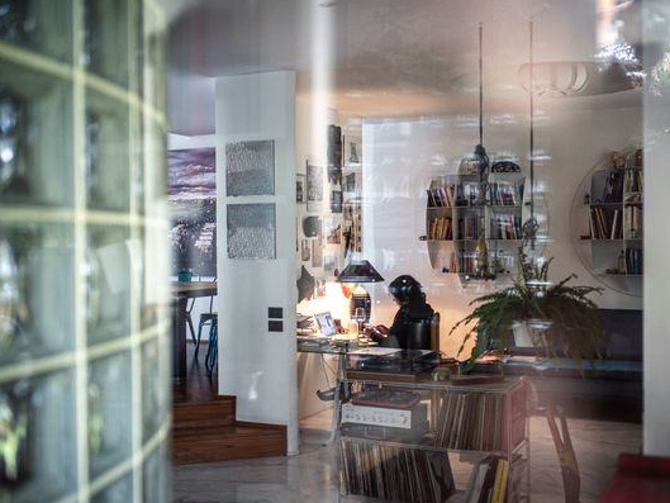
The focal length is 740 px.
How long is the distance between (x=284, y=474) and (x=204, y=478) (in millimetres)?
382

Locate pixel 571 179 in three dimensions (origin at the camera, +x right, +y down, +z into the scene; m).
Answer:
(0.82, -0.25, 2.56)

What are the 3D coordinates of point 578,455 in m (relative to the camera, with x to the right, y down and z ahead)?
(0.88, 0.74, 2.66)

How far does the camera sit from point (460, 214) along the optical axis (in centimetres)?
274

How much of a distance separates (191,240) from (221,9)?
3.23ft

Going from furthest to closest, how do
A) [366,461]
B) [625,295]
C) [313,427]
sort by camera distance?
1. [313,427]
2. [366,461]
3. [625,295]

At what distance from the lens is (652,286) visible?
2.38 m

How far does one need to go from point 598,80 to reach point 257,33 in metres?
1.57

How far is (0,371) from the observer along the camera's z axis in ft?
2.99

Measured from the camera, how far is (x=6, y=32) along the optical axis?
0.93 meters

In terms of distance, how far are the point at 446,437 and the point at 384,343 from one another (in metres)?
0.43

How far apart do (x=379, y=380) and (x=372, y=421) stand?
20 centimetres

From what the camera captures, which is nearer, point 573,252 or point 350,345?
point 573,252

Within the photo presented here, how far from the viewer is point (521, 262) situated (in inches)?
105

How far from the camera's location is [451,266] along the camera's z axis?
277 centimetres

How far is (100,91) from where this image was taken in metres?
1.11

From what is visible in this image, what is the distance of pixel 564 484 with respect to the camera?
2.67 meters

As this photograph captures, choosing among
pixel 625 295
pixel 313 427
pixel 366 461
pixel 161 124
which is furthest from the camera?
pixel 313 427

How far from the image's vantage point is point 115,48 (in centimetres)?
114

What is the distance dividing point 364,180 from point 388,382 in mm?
812

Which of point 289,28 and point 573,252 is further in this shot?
point 289,28

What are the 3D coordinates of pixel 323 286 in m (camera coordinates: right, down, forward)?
(-0.05, 0.16, 3.40)

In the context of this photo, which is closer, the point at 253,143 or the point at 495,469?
the point at 495,469
